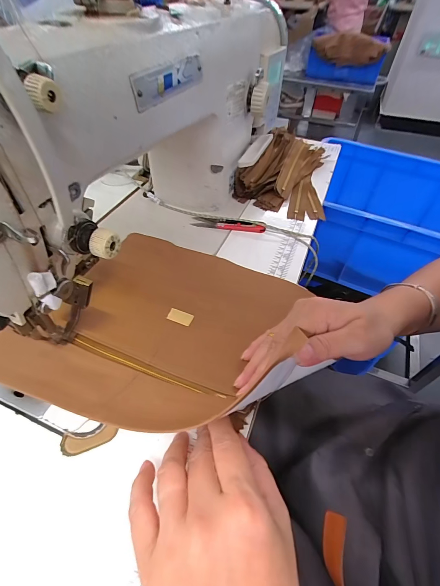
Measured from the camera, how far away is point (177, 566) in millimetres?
143

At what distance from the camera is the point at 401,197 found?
75.8 cm

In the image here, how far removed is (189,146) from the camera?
1.169ft

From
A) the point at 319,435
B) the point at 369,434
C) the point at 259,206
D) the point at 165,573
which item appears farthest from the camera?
the point at 259,206

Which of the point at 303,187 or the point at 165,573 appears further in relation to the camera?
the point at 303,187

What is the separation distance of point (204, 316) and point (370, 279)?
496mm

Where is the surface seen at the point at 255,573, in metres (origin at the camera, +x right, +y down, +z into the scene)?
(0.018, 0.139, 0.141)

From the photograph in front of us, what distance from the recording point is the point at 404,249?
0.57 metres

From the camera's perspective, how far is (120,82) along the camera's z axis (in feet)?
0.67

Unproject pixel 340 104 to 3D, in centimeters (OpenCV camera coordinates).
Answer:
(92.2, -144.1, 222.3)

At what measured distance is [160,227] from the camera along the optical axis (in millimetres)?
418

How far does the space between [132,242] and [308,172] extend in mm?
341

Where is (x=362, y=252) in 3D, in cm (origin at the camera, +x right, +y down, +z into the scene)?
(30.6, -8.8, 61.9)

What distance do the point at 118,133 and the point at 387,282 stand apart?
0.61m

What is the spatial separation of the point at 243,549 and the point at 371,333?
0.17m

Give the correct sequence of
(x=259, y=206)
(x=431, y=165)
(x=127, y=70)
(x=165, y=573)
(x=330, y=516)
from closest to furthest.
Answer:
(x=165, y=573) < (x=127, y=70) < (x=330, y=516) < (x=259, y=206) < (x=431, y=165)

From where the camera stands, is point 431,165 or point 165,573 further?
point 431,165

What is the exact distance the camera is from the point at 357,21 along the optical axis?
76.44 inches

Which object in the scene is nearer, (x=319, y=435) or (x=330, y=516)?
(x=330, y=516)

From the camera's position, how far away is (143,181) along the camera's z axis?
50.4 cm

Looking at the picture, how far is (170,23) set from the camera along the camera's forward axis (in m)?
0.24

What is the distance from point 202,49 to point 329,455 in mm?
451

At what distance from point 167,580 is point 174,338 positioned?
0.594 ft
